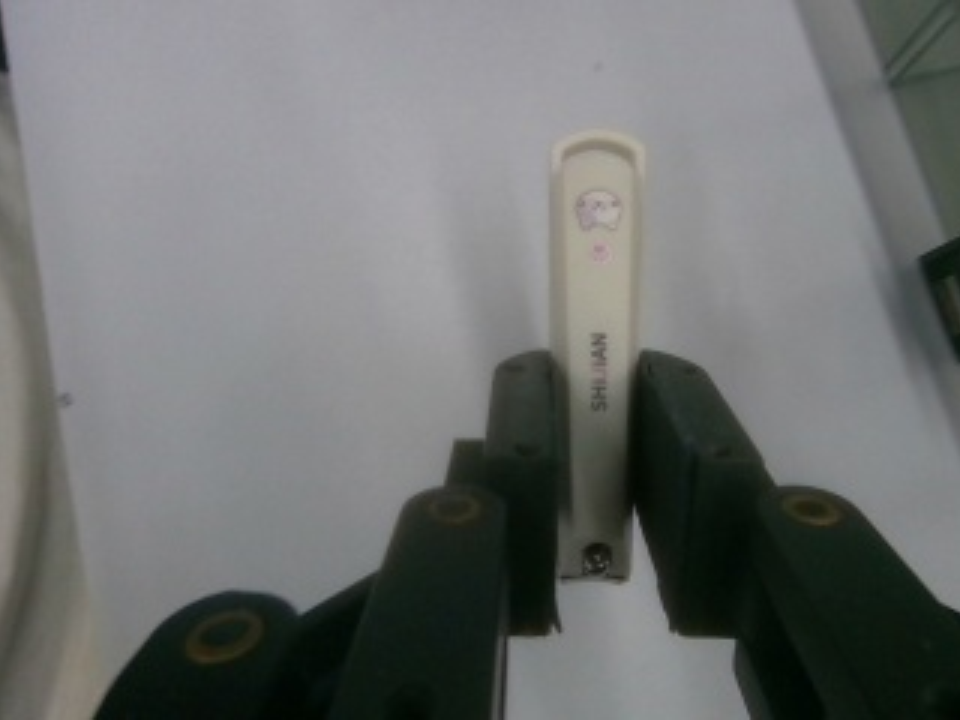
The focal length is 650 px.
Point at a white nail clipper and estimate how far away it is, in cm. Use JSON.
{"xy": [595, 271], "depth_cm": 8.2}
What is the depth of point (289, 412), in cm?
15.0
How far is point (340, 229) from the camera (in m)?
0.156
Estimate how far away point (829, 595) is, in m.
0.055
